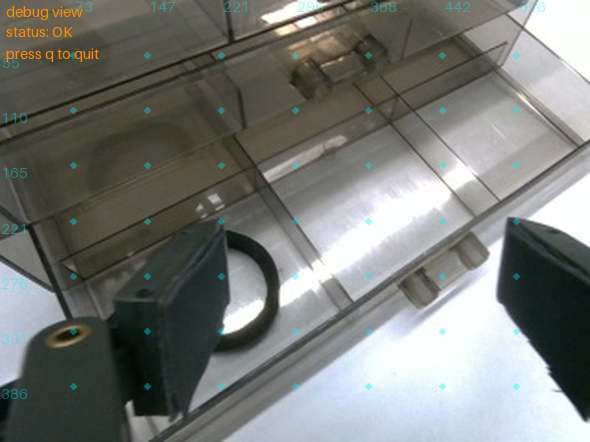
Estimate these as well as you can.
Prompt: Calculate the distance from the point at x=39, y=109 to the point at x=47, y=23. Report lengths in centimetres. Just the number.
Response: 2.1

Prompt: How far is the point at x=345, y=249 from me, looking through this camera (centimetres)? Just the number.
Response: 16.0

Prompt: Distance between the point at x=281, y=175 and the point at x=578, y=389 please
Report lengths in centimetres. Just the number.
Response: 13.1

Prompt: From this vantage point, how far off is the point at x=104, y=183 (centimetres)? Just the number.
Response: 12.3

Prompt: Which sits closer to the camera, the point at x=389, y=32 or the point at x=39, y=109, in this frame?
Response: point at x=39, y=109

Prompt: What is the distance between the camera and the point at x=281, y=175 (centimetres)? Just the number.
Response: 17.3

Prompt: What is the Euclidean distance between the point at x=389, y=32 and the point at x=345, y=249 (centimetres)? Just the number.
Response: 8.3

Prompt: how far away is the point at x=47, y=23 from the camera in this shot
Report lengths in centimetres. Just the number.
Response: 8.4

